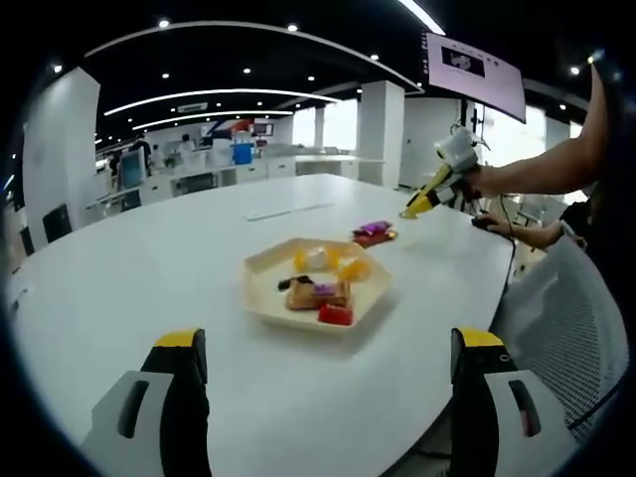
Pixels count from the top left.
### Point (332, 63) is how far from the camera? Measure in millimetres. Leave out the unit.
3113

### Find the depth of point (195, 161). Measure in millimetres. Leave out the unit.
1884

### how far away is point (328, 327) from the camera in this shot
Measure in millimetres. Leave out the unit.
219

